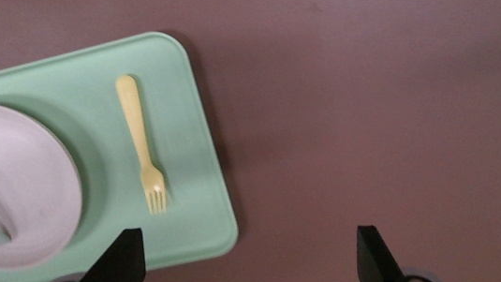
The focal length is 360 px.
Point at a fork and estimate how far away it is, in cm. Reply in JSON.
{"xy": [153, 180], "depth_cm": 40.9}
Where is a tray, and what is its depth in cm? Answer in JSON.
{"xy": [65, 91], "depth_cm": 39.2}
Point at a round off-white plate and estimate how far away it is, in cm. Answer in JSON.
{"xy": [25, 177], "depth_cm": 41.2}
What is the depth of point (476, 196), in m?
0.409
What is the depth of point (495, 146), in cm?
39.6
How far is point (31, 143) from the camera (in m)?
0.403
